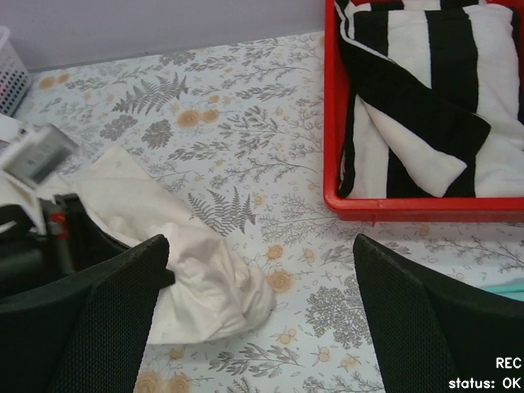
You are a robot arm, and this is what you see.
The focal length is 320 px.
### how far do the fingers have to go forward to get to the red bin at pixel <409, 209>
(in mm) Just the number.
127

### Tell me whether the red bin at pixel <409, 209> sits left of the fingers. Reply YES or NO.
NO

